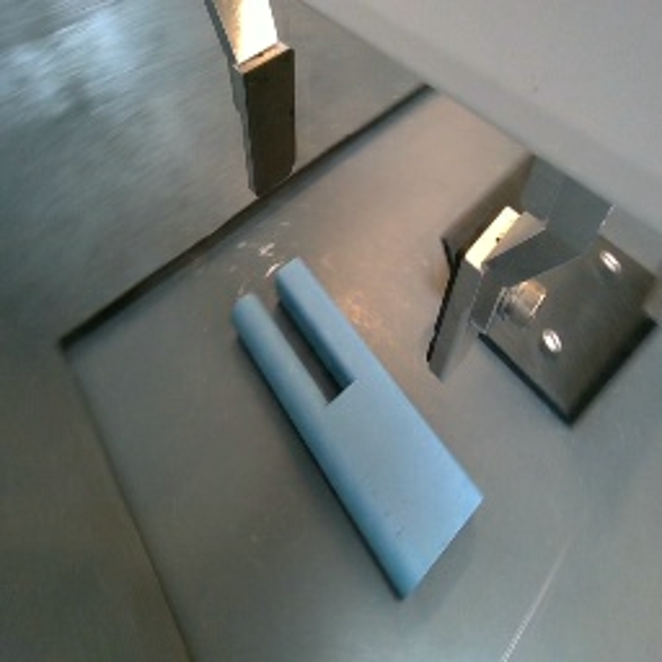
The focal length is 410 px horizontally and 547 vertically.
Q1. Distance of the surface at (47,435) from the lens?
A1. The surface at (47,435) sits about 7.7 inches away.

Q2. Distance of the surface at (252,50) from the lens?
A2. The surface at (252,50) sits about 5.0 inches away.

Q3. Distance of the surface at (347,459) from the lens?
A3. The surface at (347,459) sits about 7.8 inches away.

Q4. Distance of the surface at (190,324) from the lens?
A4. The surface at (190,324) sits about 10.2 inches away.

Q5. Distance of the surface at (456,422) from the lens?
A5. The surface at (456,422) sits about 9.1 inches away.

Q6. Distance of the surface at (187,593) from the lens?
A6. The surface at (187,593) sits about 7.5 inches away.

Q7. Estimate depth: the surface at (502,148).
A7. The camera is 13.5 inches from the surface at (502,148).

